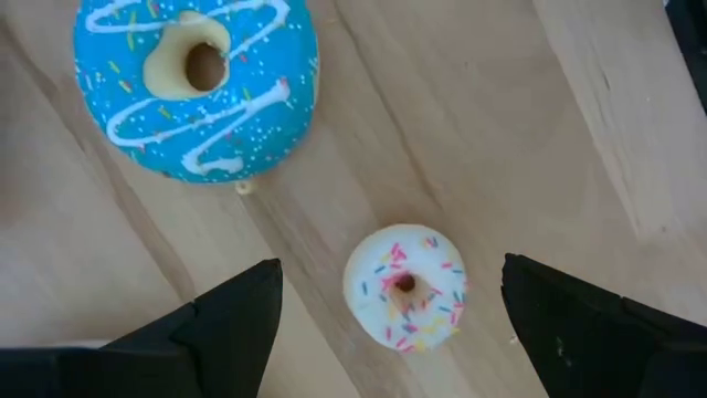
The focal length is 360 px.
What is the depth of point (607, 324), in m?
0.066
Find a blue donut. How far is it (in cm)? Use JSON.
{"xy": [217, 137], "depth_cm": 11.8}
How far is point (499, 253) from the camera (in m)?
0.155
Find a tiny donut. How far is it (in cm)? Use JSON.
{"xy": [403, 274], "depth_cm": 14.5}
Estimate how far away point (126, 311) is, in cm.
15.9
